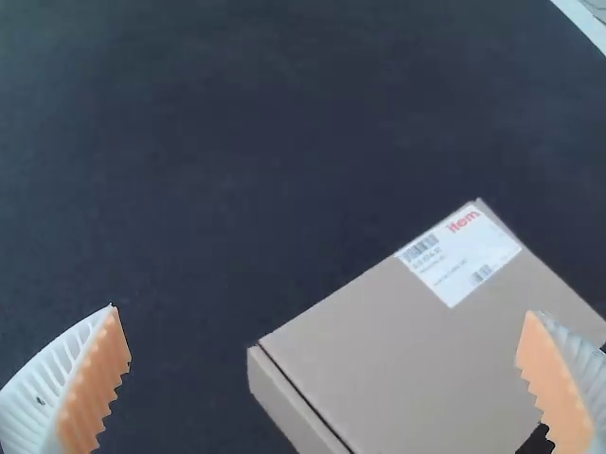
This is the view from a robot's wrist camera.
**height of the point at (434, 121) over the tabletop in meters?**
0.000

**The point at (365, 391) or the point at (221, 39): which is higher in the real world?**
point at (365, 391)

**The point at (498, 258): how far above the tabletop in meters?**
0.100

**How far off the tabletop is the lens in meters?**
0.329

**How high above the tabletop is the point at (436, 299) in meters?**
0.099

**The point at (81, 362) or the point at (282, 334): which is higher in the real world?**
point at (81, 362)

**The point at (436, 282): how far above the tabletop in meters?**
0.099

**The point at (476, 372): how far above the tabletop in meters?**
0.101

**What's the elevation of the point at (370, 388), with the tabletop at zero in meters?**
0.098

